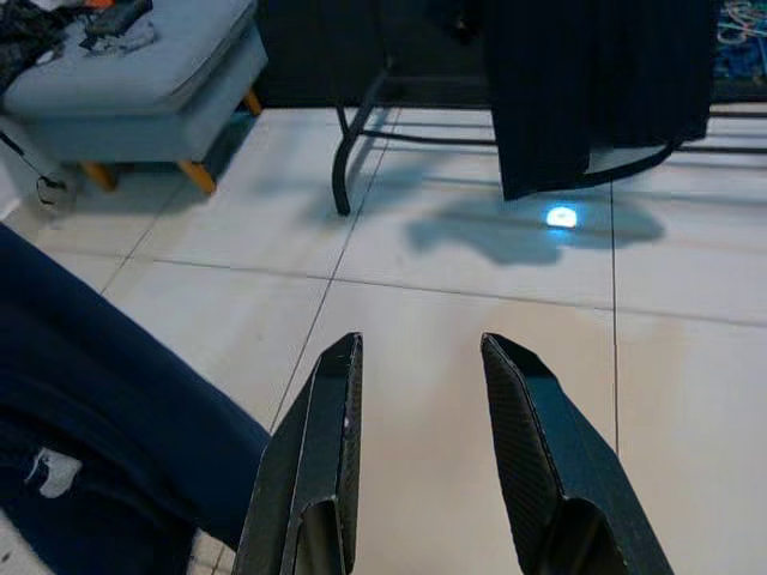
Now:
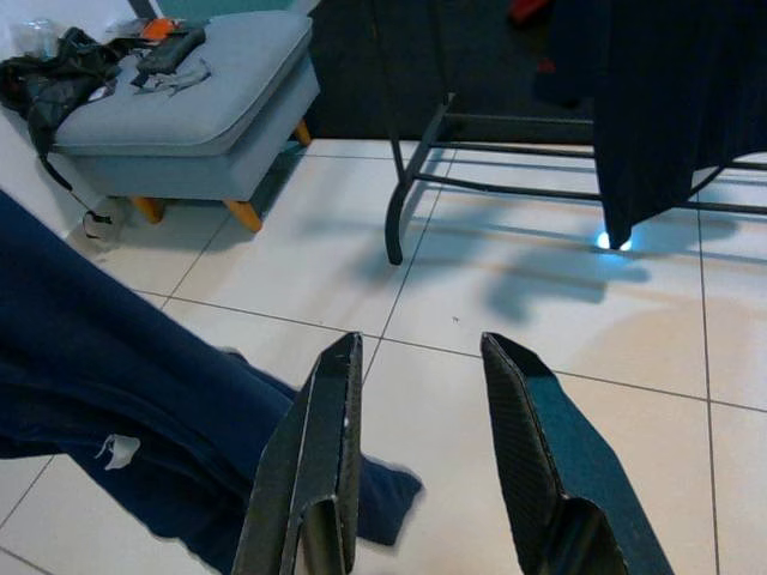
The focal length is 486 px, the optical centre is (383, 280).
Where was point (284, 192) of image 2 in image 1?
[237, 157]
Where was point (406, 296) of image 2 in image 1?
[354, 242]
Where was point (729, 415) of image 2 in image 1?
[629, 320]
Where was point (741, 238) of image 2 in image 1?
[643, 179]
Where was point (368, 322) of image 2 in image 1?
[319, 267]
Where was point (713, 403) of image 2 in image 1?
[617, 312]
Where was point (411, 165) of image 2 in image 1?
[355, 123]
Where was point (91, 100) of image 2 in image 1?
[39, 63]
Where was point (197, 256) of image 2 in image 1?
[152, 221]
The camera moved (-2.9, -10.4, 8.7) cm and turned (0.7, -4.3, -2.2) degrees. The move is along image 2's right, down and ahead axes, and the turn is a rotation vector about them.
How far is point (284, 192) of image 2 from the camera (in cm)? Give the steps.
In image 1: (237, 157)
Lens distortion: small
Without the rotation = (237, 157) rotated by (-0.7, 4.3, 2.2) degrees = (281, 161)
Shift in y = 161 − 192 = -31 px
Pixels from centre = 161 − 280 = -119 px
Depth = (focal length × move down − pixels from centre × move ahead) ÷ shift = (486 × (-10.4) − (-119) × 8.7) ÷ (-31) = (-5054.4 − (-1035.3)) ÷ (-31) = -4019.1 ÷ (-31) = 129.6 cm
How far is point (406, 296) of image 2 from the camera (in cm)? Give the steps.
In image 1: (354, 242)
Lens distortion: small
Without the rotation = (354, 242) rotated by (-0.7, 4.3, 2.2) degrees = (392, 248)
Shift in y = 248 − 296 = -48 px
Pixels from centre = 248 − 280 = -32 px
Depth = (focal length × move down − pixels from centre × move ahead) ÷ shift = (486 × (-10.4) − (-32) × 8.7) ÷ (-48) = (-5054.4 − (-278.4)) ÷ (-48) = -4776 ÷ (-48) = 99.5 cm
